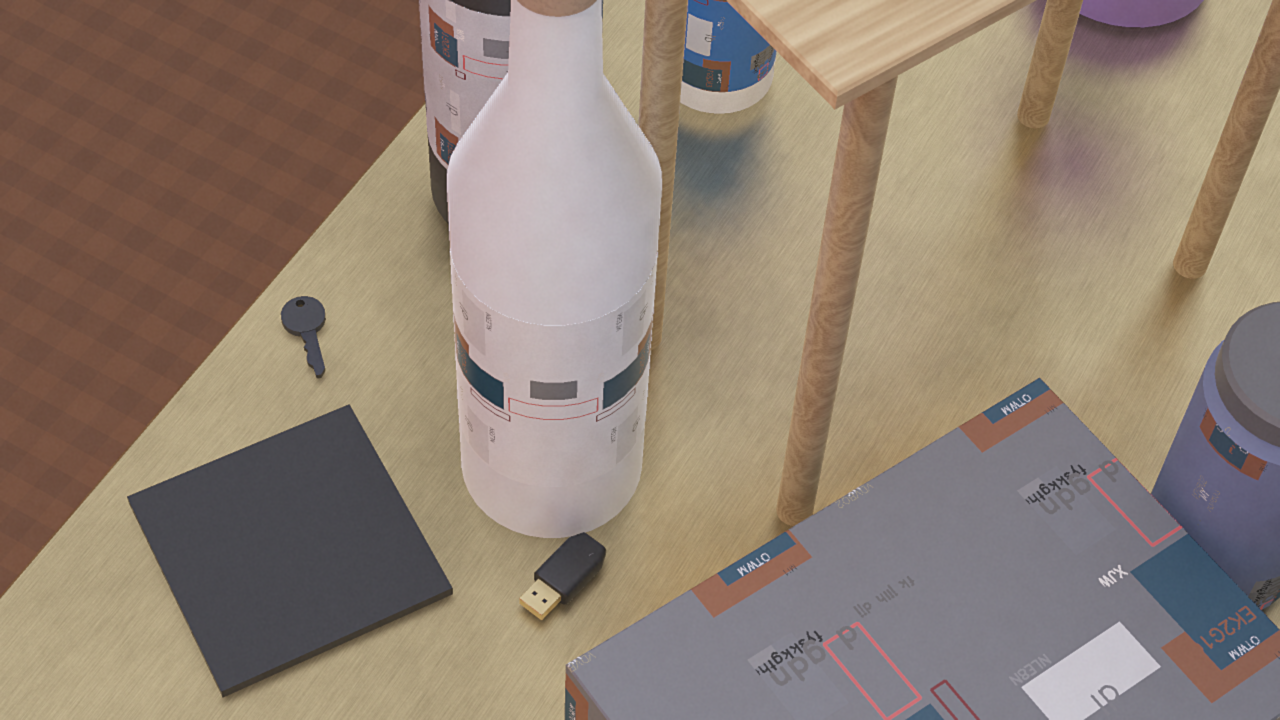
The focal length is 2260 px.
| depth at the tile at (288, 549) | 36.0 inches |
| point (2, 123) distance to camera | 82.5 inches |
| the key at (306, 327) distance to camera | 38.5 inches |
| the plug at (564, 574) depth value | 35.7 inches |
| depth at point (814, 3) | 27.8 inches |
